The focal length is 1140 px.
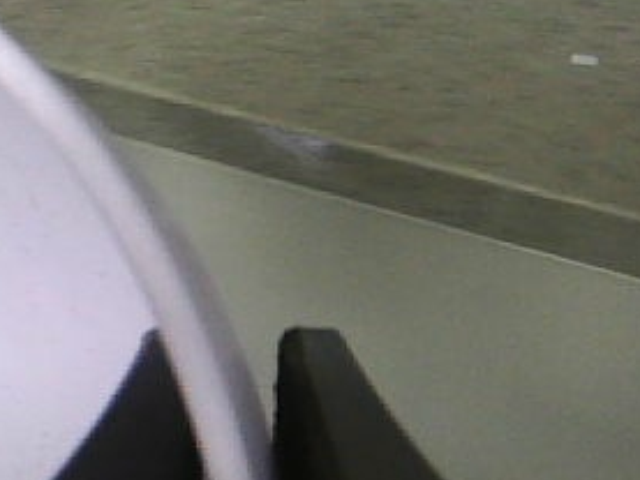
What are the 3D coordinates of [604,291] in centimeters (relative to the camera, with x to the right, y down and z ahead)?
(9.6, 1.7, 40.1)

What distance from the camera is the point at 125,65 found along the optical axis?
40.5cm

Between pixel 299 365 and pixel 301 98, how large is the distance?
11.37 inches

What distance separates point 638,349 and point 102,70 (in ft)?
0.71

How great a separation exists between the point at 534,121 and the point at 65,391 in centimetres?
27.2

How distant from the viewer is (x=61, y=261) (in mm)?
146

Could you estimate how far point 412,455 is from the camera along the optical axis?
9.4 centimetres

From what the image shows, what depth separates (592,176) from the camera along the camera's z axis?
0.38 metres

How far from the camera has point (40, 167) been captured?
0.14m

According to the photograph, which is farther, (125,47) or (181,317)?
(125,47)

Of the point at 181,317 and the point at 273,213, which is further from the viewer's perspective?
the point at 273,213

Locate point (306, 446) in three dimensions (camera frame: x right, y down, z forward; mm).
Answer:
(-1, 17, 96)

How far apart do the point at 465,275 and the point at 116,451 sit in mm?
327

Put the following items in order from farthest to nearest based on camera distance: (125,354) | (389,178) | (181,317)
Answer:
(389,178) → (125,354) → (181,317)

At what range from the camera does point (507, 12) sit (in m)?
0.41

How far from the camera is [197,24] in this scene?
412 millimetres

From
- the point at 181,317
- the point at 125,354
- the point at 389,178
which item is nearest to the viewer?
the point at 181,317

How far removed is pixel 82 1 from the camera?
42.0 centimetres

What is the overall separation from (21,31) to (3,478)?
0.29m

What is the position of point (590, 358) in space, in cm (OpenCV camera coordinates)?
(9.9, 4.3, 43.6)

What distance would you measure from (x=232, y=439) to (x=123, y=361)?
0.158 feet

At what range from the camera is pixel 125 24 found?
1.359 feet
